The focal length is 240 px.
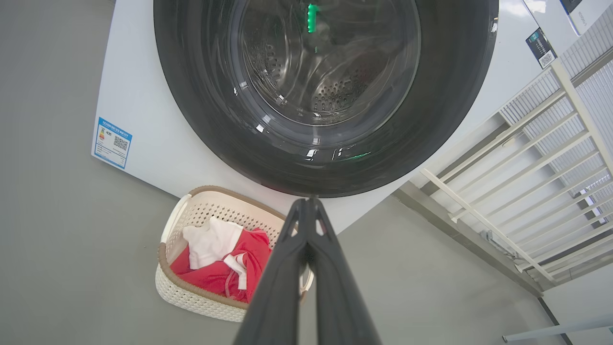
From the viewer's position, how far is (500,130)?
4.225 feet

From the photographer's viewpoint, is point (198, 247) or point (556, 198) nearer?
point (198, 247)

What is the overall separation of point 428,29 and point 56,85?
898mm

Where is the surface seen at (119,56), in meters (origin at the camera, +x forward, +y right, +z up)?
(0.382, -0.320, 0.188)

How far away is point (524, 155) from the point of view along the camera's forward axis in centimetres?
126.9

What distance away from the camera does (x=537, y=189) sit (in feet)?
4.49

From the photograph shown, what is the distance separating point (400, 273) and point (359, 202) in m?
0.62

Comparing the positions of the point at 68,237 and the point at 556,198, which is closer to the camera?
the point at 68,237

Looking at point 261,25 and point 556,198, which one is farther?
point 556,198

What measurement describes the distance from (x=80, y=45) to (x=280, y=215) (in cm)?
87.4

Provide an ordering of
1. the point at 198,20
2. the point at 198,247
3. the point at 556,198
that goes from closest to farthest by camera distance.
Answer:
1. the point at 198,20
2. the point at 198,247
3. the point at 556,198

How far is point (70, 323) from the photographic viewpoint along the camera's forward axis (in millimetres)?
330

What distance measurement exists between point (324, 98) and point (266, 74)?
0.12 meters

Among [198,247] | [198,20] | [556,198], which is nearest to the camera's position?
[198,20]

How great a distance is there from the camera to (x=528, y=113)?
45.71 inches

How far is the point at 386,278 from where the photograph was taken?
34.94 inches

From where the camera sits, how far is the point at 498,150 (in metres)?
1.30

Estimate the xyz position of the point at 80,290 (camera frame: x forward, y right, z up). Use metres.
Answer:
(0.365, -0.376, -0.205)

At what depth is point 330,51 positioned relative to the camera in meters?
0.39

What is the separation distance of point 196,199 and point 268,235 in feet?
0.62

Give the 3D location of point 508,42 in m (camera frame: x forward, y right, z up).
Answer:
(0.345, 0.312, 0.192)

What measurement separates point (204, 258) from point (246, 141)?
240 millimetres

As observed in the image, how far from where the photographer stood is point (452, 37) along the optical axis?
1.042 feet
